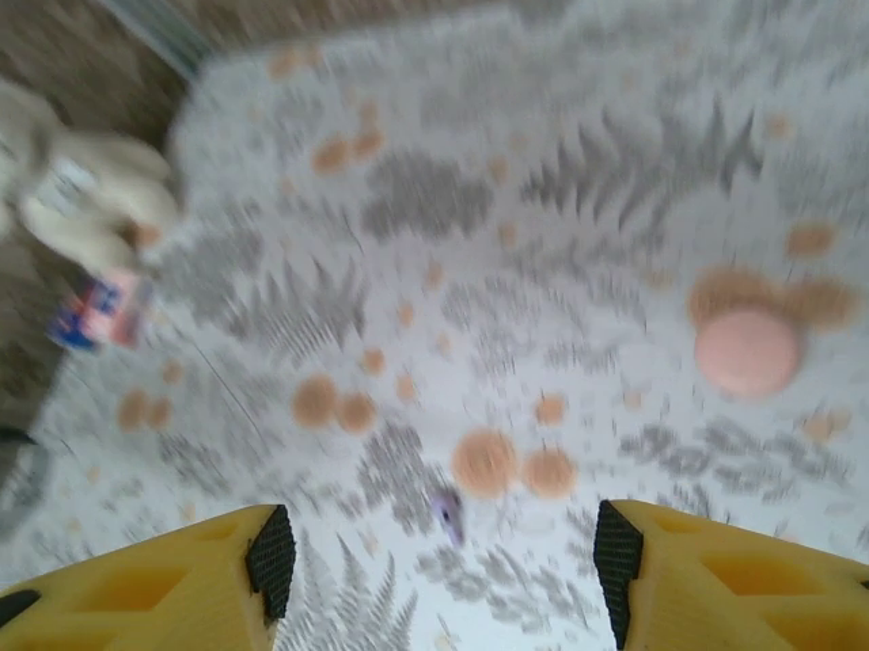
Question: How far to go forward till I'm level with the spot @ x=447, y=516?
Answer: approx. 17.4 centimeters

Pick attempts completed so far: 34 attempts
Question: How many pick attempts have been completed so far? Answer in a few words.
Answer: 34 attempts

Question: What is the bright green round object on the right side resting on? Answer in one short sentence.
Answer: The round object on the right is pink, not green, and it rests on the leaf-patterned surface.

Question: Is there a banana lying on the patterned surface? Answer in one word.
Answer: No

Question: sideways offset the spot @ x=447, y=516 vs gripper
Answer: right by 0.6 centimeters

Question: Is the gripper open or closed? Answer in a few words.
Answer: It is open.

